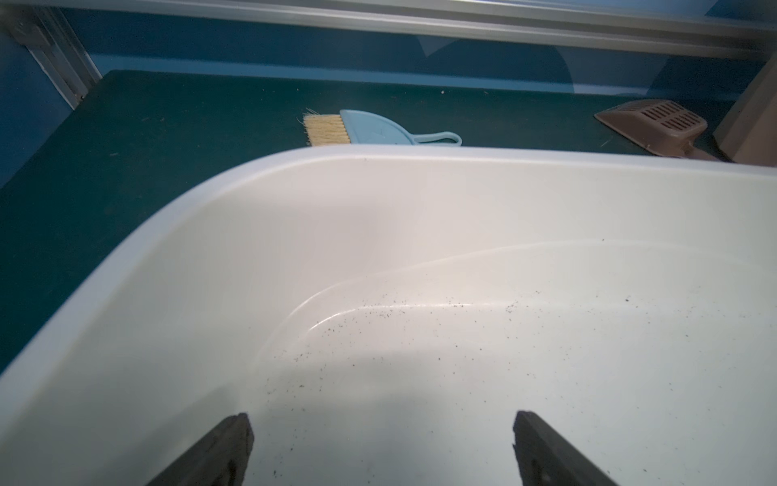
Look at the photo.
The blue dustpan brush at (x=369, y=130): how far in front of the fingers, along the direction the hand points in inches? Just the number.
Answer:
8.9
Gripper needs to face the brown slotted scoop at (x=656, y=124). What's the shift across and up/down in inches? Just the number. Count right and up as positive.
Answer:
+11.6, +2.8
how far away is the brown slotted scoop at (x=656, y=124) from the camera in this shot
Measure in inches. Just the number.
Answer:
11.6
To line the tool tip up with the blue dustpan brush at (x=369, y=130), do you move up or down in the image?
Answer:
up
Which way should the end effector shift to line up with the blue dustpan brush at (x=369, y=130), left or right?
Answer:
left
